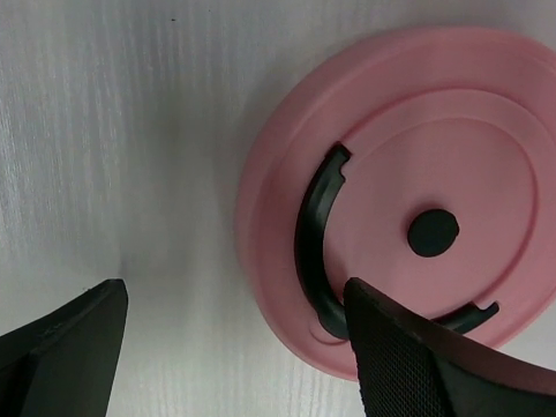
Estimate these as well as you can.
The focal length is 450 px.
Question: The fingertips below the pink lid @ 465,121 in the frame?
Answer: Yes.

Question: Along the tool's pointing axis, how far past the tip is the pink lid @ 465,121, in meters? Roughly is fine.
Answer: Still 0.03 meters.

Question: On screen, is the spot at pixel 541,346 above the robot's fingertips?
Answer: No.

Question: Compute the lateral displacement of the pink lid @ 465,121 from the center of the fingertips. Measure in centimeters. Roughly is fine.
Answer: Just about 7 centimeters to the right.

